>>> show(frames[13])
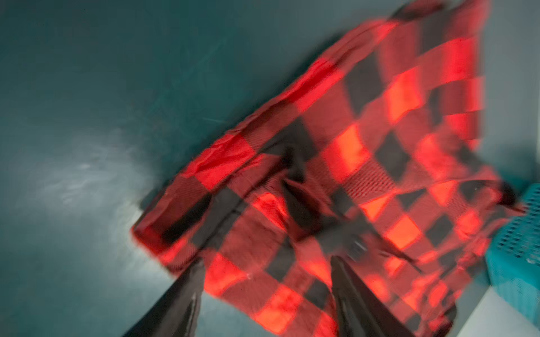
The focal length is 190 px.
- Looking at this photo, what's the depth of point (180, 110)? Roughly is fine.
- It's about 0.11 m away.
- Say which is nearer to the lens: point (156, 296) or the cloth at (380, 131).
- Closer: point (156, 296)
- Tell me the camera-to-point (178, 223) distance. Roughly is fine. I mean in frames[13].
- The depth is 0.12 m.
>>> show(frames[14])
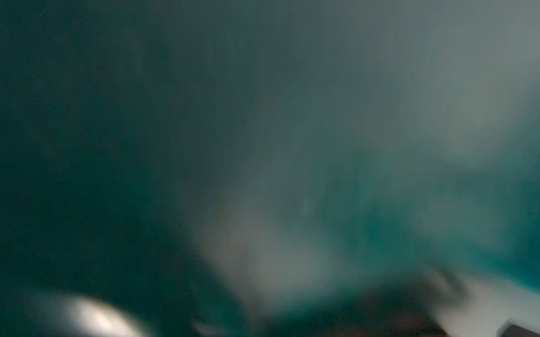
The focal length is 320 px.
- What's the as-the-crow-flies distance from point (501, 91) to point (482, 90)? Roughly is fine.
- approx 0.01 m
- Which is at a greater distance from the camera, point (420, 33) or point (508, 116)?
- Farther: point (508, 116)
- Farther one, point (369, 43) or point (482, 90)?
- Point (482, 90) lies farther out.
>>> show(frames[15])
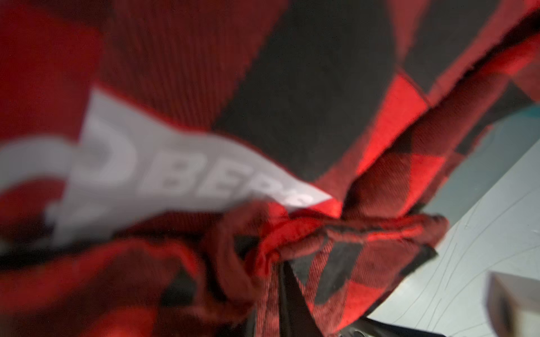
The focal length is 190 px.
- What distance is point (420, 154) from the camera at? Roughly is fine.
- I'd estimate 0.09 m.
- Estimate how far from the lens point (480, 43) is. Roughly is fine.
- About 0.07 m from the camera.
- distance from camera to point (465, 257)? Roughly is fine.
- About 0.45 m from the camera.
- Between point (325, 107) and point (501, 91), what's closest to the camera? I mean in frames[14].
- That would be point (325, 107).
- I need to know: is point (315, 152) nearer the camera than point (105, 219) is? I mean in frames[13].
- no
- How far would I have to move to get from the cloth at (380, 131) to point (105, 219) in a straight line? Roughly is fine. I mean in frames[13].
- About 0.21 m apart.
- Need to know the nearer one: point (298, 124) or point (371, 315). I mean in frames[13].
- Pretty sure it's point (371, 315).
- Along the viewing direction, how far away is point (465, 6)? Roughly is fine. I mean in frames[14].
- The depth is 0.08 m.
